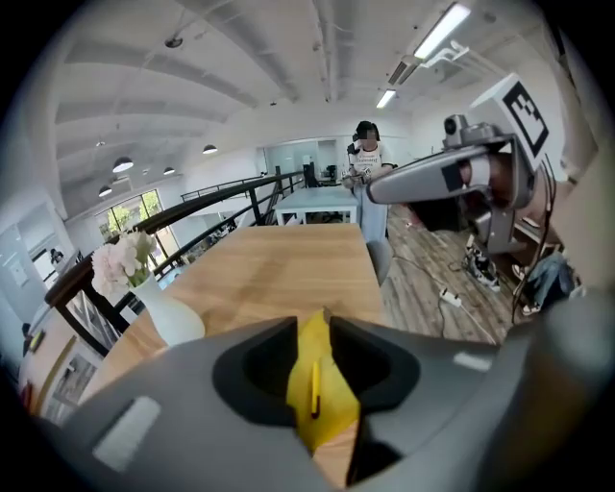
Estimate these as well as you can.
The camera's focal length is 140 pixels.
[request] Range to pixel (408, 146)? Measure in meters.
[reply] 4.13 m
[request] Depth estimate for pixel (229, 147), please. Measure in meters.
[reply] 4.68 m
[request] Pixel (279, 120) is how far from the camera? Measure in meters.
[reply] 4.15 m
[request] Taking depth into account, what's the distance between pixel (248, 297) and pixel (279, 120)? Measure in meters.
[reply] 6.01 m
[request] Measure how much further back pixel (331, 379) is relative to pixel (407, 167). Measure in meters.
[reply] 0.12 m
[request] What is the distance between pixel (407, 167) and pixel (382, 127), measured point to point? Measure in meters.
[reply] 6.16 m
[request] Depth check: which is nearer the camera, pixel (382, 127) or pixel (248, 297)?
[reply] pixel (248, 297)
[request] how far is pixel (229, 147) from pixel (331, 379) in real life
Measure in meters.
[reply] 6.96 m
